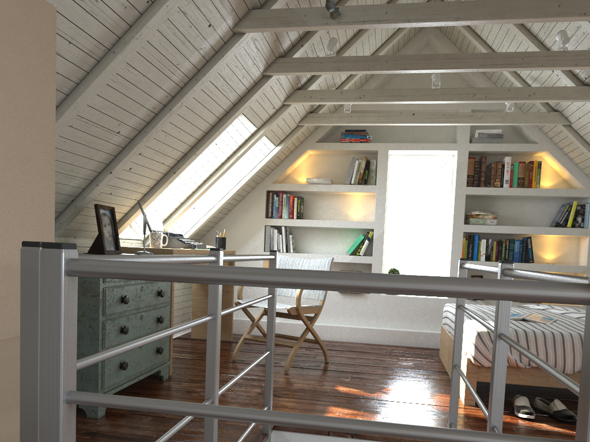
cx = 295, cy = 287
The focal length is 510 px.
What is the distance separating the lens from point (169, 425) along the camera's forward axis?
2340 millimetres

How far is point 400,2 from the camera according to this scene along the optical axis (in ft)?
11.5

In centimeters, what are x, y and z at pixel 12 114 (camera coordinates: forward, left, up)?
(141, 78, 48)

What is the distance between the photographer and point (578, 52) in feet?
8.90

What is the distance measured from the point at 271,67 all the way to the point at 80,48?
139 centimetres

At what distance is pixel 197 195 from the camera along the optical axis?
3821 millimetres

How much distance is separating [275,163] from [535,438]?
4.35m

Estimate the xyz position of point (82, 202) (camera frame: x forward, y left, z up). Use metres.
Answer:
(2.69, 1.13, 0.45)

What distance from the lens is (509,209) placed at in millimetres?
4641

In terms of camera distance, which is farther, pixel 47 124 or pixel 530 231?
pixel 530 231

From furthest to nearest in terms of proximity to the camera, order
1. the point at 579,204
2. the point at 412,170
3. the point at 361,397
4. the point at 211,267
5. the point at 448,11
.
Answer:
the point at 412,170
the point at 579,204
the point at 361,397
the point at 448,11
the point at 211,267

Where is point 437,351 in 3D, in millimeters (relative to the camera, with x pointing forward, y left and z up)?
(4442, -1245, -567)

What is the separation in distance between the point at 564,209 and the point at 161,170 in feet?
11.2

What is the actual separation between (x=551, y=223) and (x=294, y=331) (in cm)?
253

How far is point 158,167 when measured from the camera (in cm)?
307

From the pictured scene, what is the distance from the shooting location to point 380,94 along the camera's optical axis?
3489mm

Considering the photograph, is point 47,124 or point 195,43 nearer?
point 47,124

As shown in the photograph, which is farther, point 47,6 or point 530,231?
point 530,231

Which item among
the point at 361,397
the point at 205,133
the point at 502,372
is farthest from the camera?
the point at 205,133

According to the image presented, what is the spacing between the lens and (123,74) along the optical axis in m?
2.15

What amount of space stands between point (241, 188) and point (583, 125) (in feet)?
8.87

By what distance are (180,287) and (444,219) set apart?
8.34 ft

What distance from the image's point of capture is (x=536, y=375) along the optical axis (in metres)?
2.79
